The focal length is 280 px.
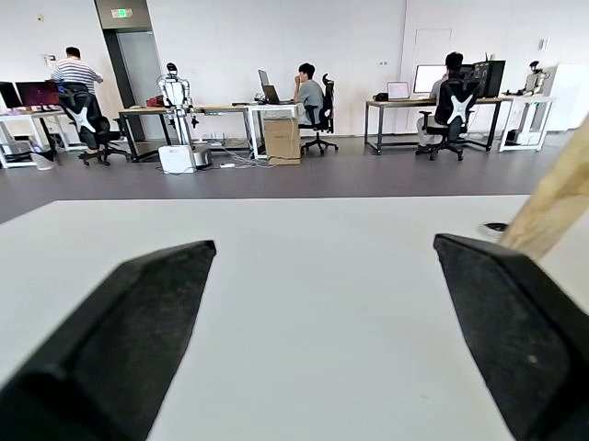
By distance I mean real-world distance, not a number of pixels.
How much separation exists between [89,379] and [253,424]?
0.507 feet

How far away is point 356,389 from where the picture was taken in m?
0.18

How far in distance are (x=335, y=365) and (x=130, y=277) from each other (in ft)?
0.57

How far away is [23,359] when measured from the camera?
8.19 inches

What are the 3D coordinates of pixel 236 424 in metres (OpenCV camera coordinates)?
(-0.045, 0.117, 0.171)

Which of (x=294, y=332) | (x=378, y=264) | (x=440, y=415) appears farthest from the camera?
(x=378, y=264)

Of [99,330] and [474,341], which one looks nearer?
[99,330]

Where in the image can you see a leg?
[552,206]

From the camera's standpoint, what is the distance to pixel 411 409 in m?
0.17

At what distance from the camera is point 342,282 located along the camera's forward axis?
0.973ft

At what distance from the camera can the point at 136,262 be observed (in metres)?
0.07

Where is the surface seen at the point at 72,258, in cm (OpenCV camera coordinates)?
(-30.4, 3.1, 35.6)

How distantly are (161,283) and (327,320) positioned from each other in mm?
196

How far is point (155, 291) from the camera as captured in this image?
6.7 cm

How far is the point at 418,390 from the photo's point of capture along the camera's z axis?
184mm

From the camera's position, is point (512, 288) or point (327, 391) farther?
point (327, 391)

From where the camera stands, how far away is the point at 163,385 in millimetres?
67
